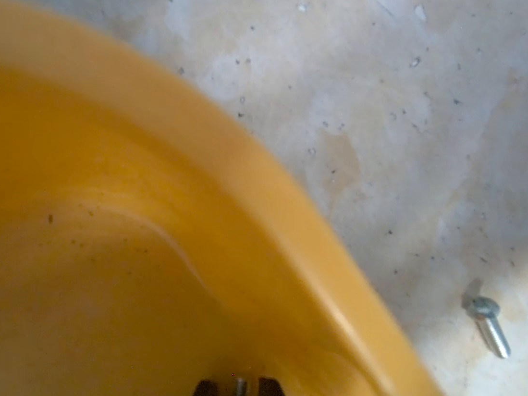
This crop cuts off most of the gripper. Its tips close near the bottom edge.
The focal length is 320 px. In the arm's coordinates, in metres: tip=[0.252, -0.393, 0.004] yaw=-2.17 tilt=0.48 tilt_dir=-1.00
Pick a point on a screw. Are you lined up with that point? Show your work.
Screw: pixel (484, 310)
Spot straight below the gripper: (250, 392)
Error right in the picture ~ 0.074 m
Error up in the picture ~ 0.021 m
Picture right, in the arm's axes = (cos(yaw), sin(yaw)) = (cos(-2.17), sin(-2.17)) = (-0.564, -0.826)
Picture up, in the arm's axes = (-sin(yaw), cos(yaw)) = (0.826, -0.564)
Move = error right * picture right + error up * picture up = 0.074 * (-0.564, -0.826) + 0.021 * (0.826, -0.564) = (-0.024, -0.073) m
New position = tip + move = (0.252, -0.393) + (-0.024, -0.073) = (0.228, -0.466) m
Length of the move = sqrt((-0.024)**2 + (-0.073)**2) = 0.077 m
Lined up (within 0.02 m)? 0.077 >= 0.02, so no
